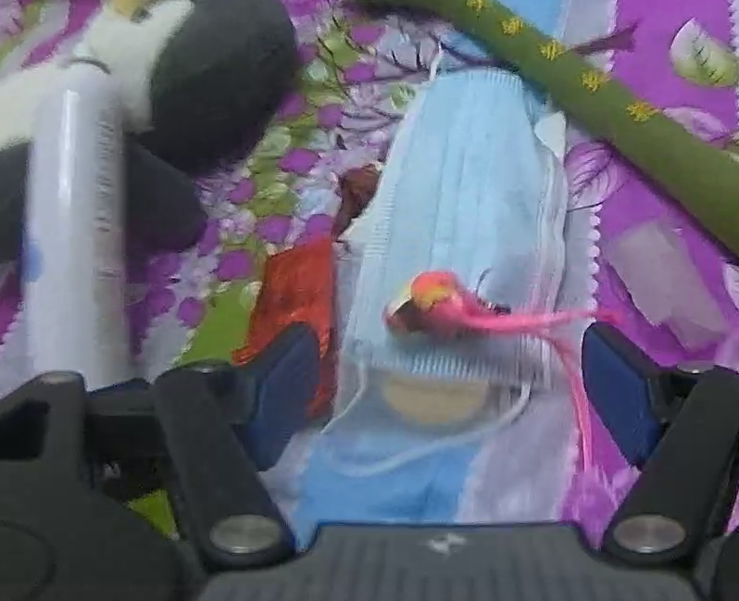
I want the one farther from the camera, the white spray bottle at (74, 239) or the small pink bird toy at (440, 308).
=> the white spray bottle
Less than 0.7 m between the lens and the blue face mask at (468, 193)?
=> yes
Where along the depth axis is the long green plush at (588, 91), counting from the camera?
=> 0.343 m
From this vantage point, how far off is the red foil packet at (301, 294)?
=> 0.350 m
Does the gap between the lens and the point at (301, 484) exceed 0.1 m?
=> yes
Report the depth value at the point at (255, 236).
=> 0.405 m
